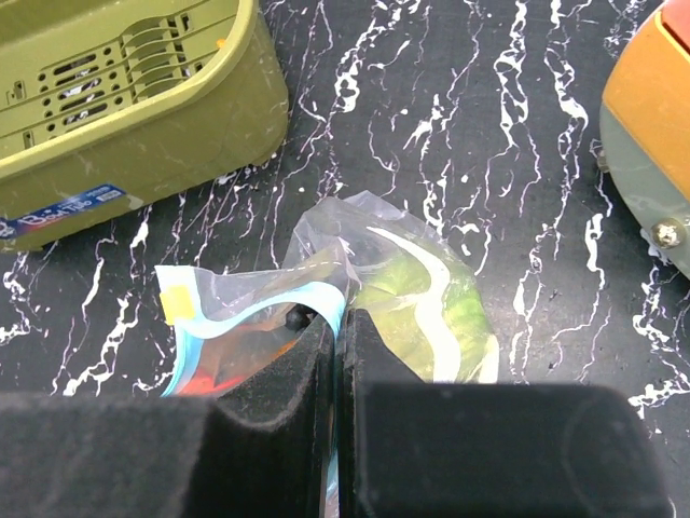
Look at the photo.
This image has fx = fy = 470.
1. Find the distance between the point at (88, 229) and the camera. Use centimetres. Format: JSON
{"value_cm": 48.6}
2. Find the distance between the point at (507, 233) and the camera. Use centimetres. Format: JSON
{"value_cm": 41.2}
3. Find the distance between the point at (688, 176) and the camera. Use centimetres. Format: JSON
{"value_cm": 28.7}
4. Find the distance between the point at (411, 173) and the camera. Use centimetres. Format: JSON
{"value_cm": 43.9}
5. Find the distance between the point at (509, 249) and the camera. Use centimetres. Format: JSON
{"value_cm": 40.9}
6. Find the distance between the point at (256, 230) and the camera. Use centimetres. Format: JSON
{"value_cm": 45.4}
